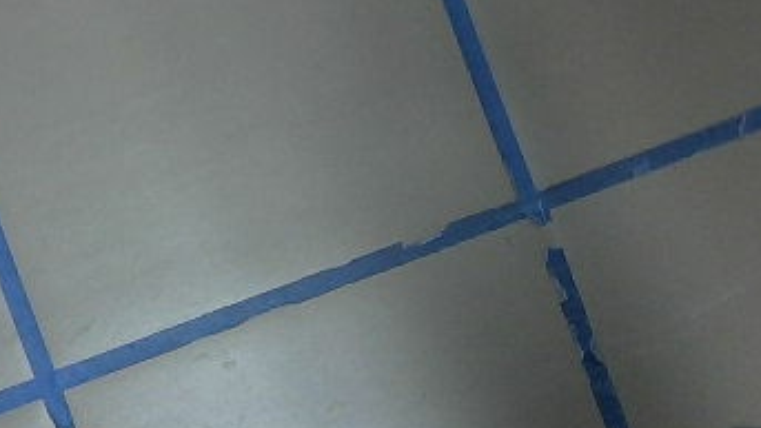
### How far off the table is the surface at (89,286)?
Roughly 0.0cm.

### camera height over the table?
Roughly 48.6cm.

